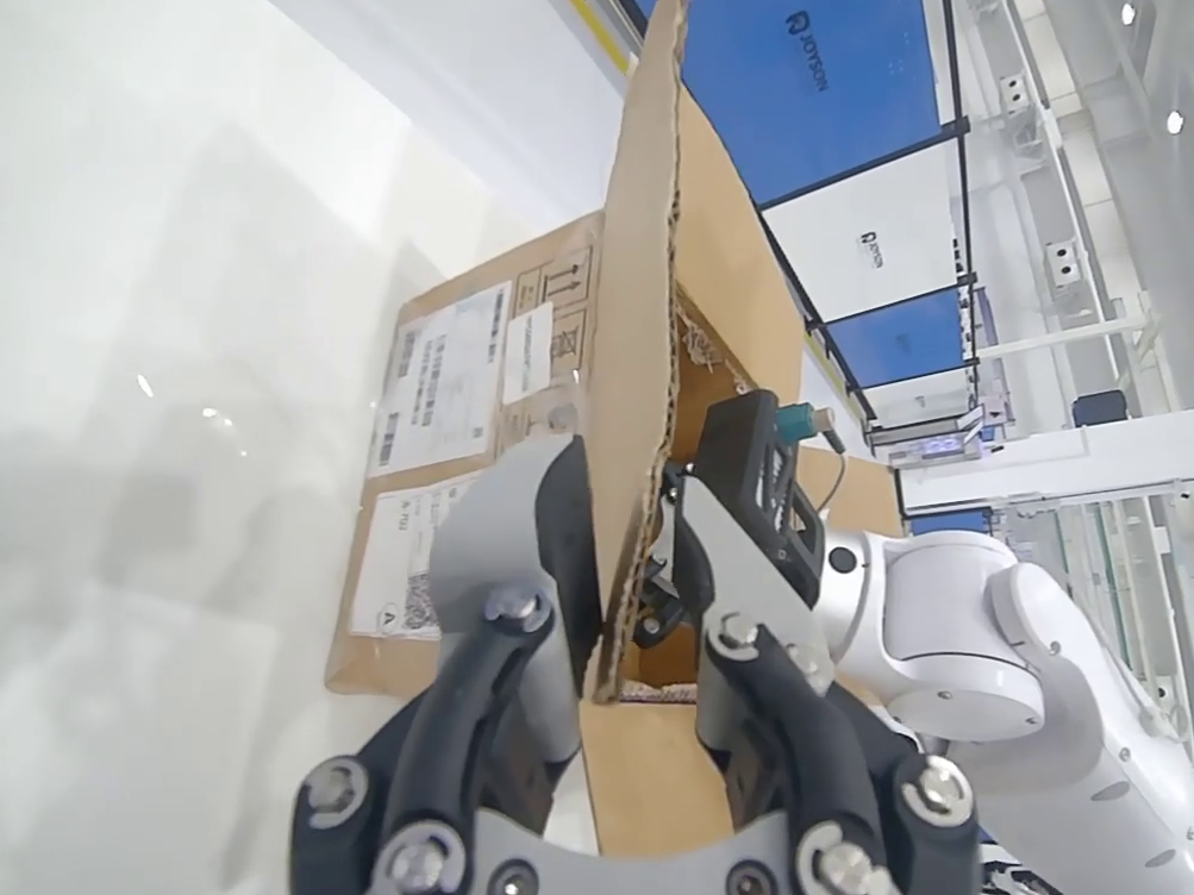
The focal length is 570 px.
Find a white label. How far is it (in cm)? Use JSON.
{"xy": [389, 604], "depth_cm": 28.0}
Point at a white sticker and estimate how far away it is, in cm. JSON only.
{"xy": [437, 402], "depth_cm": 30.4}
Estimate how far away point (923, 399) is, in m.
5.581
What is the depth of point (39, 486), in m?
0.203
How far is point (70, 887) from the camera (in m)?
0.190
